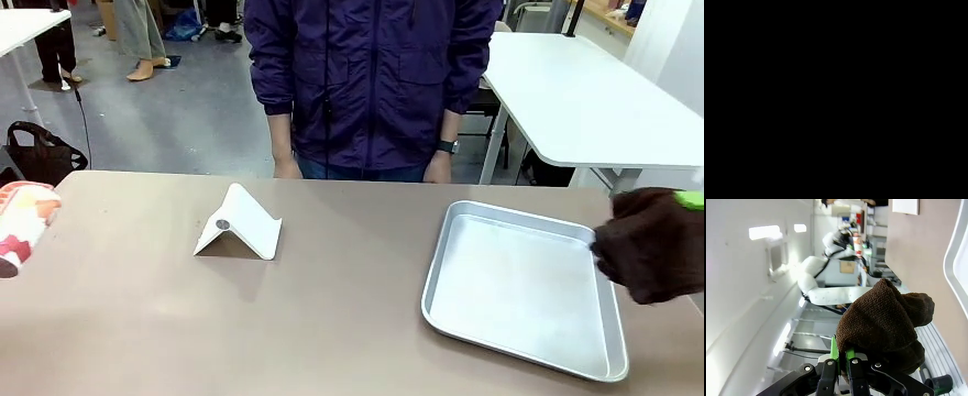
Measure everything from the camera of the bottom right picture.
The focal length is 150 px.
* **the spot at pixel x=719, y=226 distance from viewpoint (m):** 1.24
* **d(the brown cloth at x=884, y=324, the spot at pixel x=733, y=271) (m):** 2.16
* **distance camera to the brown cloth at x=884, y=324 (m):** 0.12
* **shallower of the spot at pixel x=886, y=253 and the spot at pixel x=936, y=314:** spot at pixel x=936, y=314
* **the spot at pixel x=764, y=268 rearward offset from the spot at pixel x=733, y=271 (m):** 0.80
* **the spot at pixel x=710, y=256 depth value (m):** 1.22
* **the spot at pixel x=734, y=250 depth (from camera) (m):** 1.64
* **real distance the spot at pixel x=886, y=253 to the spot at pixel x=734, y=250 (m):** 1.91
